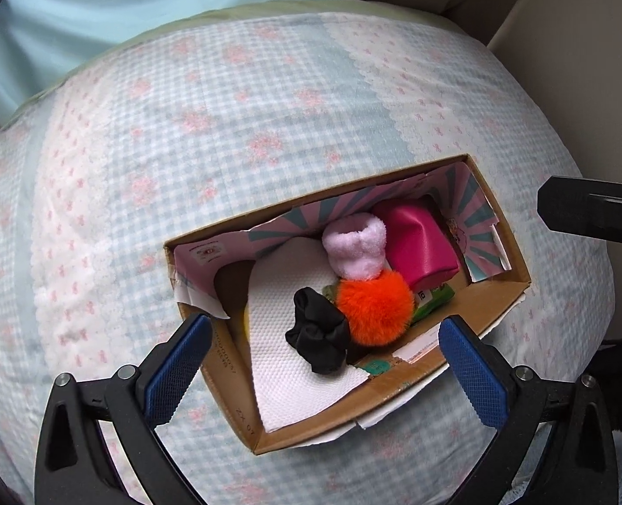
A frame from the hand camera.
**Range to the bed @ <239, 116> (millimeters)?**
327 mm or so.

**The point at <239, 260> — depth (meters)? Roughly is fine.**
About 0.26 m from the camera.

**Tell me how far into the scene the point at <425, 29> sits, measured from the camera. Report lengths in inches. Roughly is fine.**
The camera is 18 in from the point at <425, 29>.

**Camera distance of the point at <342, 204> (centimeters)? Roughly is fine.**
Close to 24 cm.

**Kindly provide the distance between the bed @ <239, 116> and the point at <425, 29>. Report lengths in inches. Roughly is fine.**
Best guess: 21 in.

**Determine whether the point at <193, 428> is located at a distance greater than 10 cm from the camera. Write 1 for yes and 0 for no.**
1

